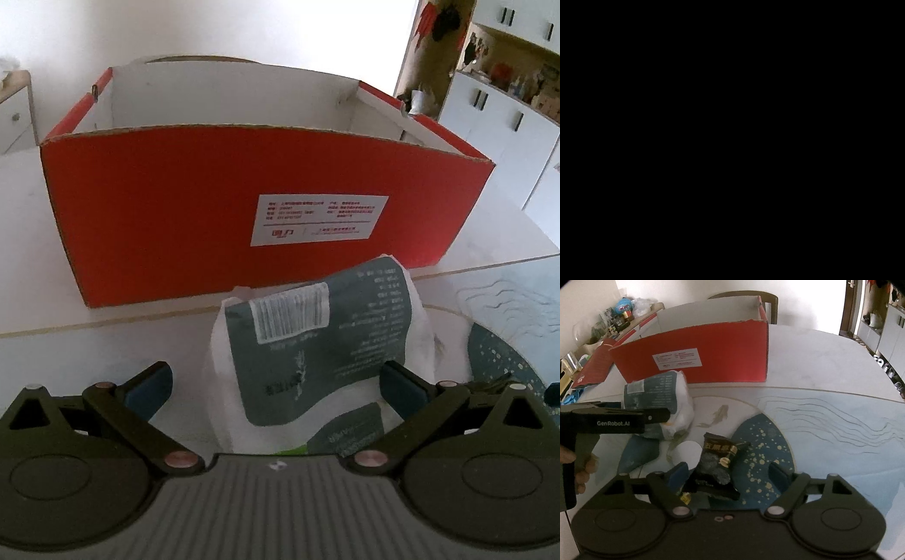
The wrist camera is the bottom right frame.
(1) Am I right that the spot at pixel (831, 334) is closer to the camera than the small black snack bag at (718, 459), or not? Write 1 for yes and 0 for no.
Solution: 0
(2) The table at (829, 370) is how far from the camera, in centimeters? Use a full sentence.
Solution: From where the picture was taken, the table at (829, 370) is about 26.0 cm away.
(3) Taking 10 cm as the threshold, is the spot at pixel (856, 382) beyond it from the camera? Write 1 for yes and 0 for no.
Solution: 1
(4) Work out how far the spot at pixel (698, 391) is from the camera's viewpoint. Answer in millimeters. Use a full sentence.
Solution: The range from the camera to the spot at pixel (698, 391) is 262 mm.
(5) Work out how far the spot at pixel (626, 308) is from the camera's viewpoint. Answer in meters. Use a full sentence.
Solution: Looking through the camera, the spot at pixel (626, 308) is about 0.714 m away.
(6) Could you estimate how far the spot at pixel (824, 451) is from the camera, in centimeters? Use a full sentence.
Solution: The estimated depth of the spot at pixel (824, 451) from the camera is 17.6 cm.
